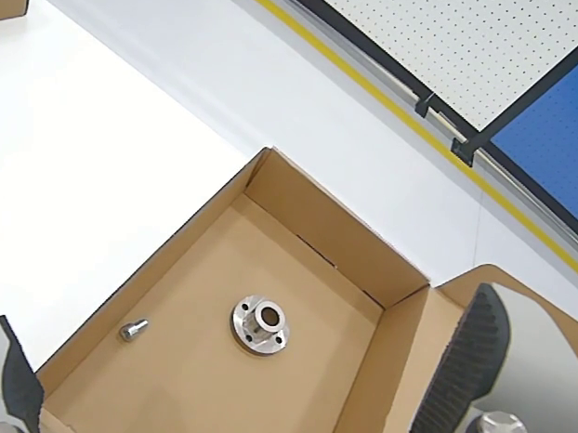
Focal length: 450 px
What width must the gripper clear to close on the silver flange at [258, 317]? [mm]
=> About 47 millimeters.
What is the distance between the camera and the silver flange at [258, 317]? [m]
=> About 0.377 meters.
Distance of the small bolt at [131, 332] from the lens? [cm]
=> About 33.3 centimeters.
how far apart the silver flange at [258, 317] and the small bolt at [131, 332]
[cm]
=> About 10.4 centimeters.
